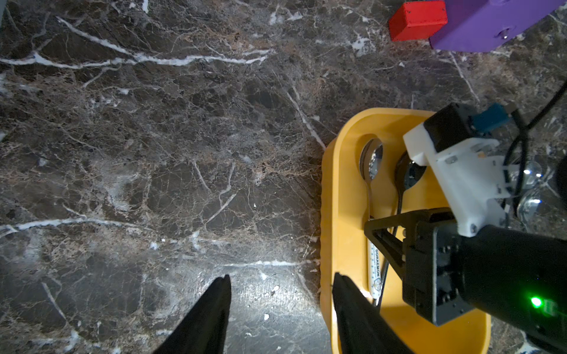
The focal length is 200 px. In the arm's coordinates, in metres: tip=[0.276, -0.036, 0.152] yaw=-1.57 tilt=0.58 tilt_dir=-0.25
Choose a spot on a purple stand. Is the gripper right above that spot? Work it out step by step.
Purple stand: pixel (491, 24)
Going straight down, the gripper lands at: (260, 229)
Error right in the image ≈ 0.277 m
Error up in the image ≈ 0.230 m
Image right, in the arm's axes = (cos(yaw), sin(yaw)) = (cos(-1.57), sin(-1.57)) = (0.001, -1.000)
Image up, in the arm's axes = (-sin(yaw), cos(yaw)) = (1.000, 0.001)
Move = error right · image right + error up · image up = 0.277 · (0.001, -1.000) + 0.230 · (1.000, 0.001) = (0.230, -0.277) m
Target = tip + move = (0.276, -0.036) + (0.230, -0.277) = (0.506, -0.313) m
Distance to move = √(0.230² + (-0.277)²) = 0.360 m
Lined up (within 0.02 m)? 0.360 ≥ 0.02, so no
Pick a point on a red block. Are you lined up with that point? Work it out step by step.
Red block: pixel (418, 20)
Going straight down, the gripper lands at: (260, 229)
Error right in the image ≈ 0.190 m
Error up in the image ≈ 0.236 m
Image right, in the arm's axes = (cos(yaw), sin(yaw)) = (cos(-1.57), sin(-1.57)) = (0.001, -1.000)
Image up, in the arm's axes = (-sin(yaw), cos(yaw)) = (1.000, 0.001)
Move = error right · image right + error up · image up = 0.190 · (0.001, -1.000) + 0.236 · (1.000, 0.001) = (0.236, -0.190) m
Target = tip + move = (0.276, -0.036) + (0.236, -0.190) = (0.512, -0.226) m
Distance to move = √(0.236² + (-0.190)²) = 0.303 m
Lined up (within 0.02 m)? 0.303 ≥ 0.02, so no
